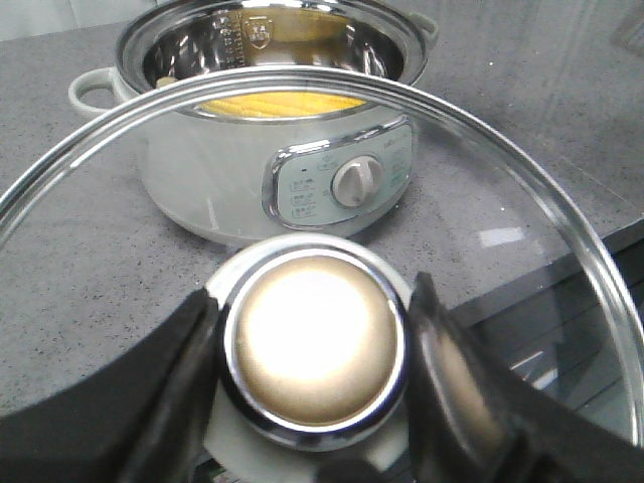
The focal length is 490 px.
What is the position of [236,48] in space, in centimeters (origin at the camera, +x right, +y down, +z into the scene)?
(-8.5, -16.8, 48.8)

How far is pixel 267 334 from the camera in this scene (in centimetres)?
10.8

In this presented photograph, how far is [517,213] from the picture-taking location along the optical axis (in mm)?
448

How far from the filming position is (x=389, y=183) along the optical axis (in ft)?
1.198

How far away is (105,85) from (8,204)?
0.734 ft

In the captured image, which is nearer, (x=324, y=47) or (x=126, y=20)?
(x=324, y=47)

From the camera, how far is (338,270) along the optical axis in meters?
0.116

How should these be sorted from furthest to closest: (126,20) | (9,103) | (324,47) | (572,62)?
(126,20) > (572,62) > (9,103) > (324,47)

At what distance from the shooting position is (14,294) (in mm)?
373

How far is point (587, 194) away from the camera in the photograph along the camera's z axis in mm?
468

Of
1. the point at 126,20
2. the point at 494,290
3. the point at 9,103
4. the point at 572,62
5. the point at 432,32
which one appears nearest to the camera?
the point at 494,290

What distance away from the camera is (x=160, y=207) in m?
0.394

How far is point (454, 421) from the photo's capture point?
0.281 ft

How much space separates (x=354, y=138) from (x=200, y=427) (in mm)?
250

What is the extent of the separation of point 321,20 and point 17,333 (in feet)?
1.206

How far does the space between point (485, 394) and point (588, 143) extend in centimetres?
52.9

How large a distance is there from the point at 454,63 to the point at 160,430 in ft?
2.191

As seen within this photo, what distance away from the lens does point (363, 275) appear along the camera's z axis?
116 mm

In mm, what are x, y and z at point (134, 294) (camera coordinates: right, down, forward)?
(-142, 57, 374)

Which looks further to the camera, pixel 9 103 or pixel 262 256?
pixel 9 103

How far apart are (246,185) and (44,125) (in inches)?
13.16

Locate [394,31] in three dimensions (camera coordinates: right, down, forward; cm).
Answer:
(6.2, -16.2, 42.9)
